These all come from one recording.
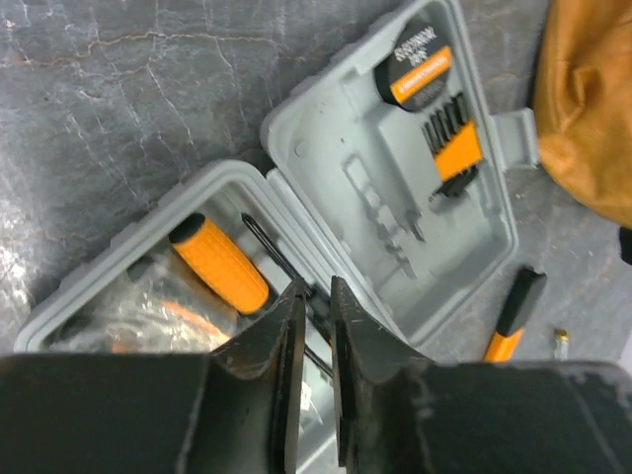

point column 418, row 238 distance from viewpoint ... 246mm
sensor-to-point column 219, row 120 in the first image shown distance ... 174mm
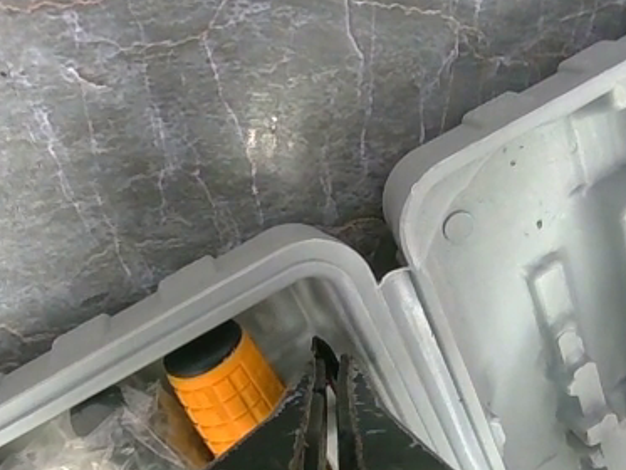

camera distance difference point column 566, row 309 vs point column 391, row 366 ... 30mm
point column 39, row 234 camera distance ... 140mm
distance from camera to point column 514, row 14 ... 153mm
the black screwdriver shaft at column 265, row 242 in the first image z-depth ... 190mm
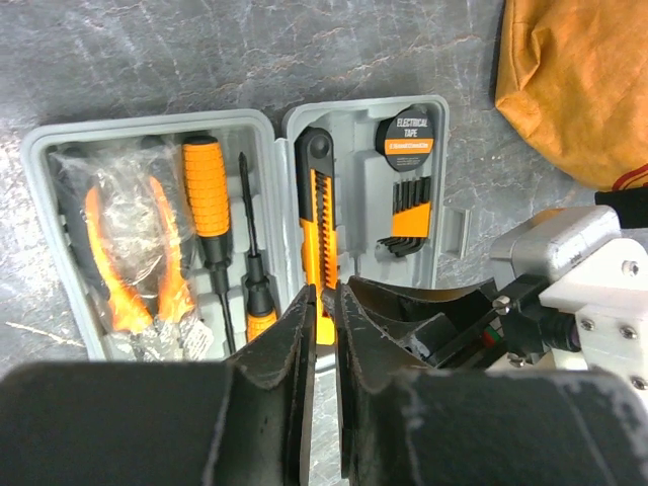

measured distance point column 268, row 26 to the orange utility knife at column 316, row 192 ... 100mm
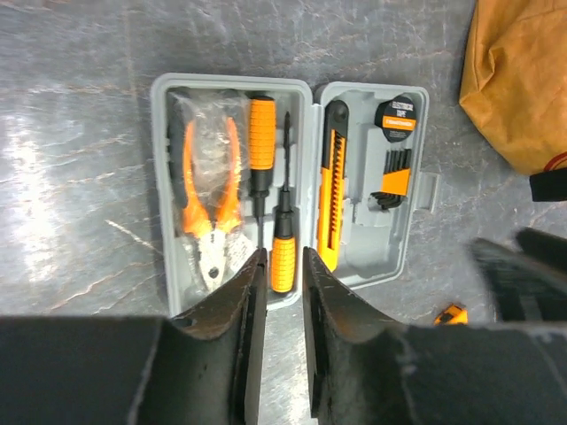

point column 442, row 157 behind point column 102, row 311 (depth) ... 120mm
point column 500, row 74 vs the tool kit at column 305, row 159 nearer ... The tool kit at column 305, row 159
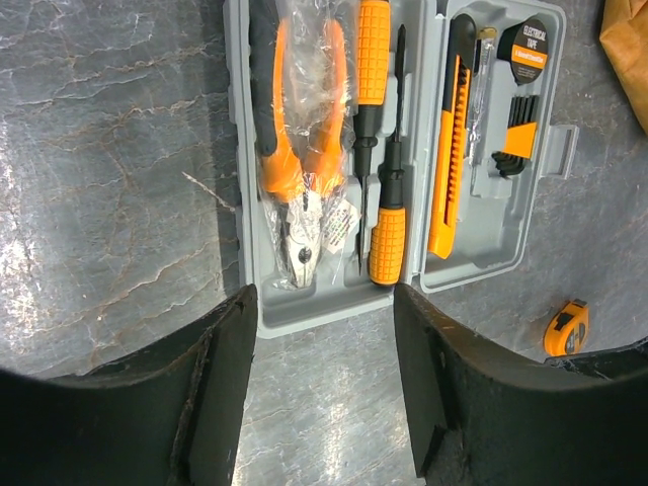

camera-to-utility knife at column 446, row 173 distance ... 266mm
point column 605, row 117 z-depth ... 391mm
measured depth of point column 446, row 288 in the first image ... 294mm
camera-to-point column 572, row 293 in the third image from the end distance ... 112mm
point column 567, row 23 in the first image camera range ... 248mm
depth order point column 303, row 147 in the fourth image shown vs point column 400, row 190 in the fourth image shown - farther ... Point column 400, row 190 in the fourth image shown
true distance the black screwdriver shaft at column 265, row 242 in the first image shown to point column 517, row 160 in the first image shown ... 168mm
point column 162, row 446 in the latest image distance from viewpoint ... 65mm
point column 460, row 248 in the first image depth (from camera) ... 296mm
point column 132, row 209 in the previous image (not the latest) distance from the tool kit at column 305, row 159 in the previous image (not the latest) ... 141mm
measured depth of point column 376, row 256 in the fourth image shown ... 392mm
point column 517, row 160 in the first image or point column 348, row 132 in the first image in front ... Point column 348, row 132 in the first image
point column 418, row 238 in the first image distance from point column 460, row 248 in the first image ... 69mm
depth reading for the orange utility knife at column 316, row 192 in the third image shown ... 254mm
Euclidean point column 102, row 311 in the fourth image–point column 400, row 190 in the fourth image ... 294mm
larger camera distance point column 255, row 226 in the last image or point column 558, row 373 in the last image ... Point column 255, row 226 in the last image
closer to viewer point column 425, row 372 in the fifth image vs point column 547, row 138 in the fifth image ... Point column 425, row 372 in the fifth image
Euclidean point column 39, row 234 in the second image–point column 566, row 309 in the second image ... 138mm
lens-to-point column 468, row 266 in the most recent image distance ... 317mm
